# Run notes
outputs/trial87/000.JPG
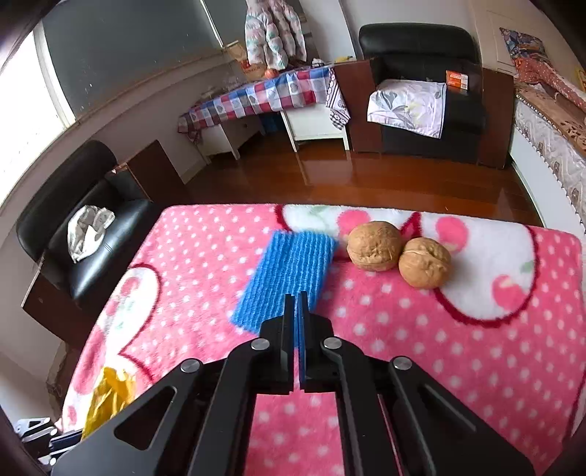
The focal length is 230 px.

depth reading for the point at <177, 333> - 168 mm
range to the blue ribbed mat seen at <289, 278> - 160 mm
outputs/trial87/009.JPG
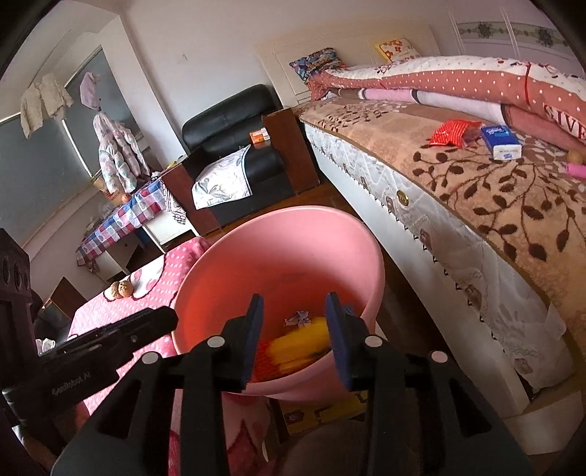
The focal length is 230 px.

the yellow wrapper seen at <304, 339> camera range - 277 mm
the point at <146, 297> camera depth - 328 mm
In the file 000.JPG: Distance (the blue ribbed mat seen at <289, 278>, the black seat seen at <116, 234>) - 904 mm
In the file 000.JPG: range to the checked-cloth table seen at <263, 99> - 1144 mm
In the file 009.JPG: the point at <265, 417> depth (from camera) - 268 mm
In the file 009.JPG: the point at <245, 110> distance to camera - 1520 mm
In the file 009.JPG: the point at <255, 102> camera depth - 1502 mm
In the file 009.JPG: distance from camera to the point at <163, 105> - 1489 mm
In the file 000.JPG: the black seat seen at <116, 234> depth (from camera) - 706 mm
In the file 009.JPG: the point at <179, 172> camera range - 1224 mm
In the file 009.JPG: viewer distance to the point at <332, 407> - 279 mm
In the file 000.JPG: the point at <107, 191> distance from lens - 891 mm
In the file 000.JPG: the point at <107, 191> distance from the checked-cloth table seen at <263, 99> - 1044 mm
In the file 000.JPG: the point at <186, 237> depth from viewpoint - 249 mm
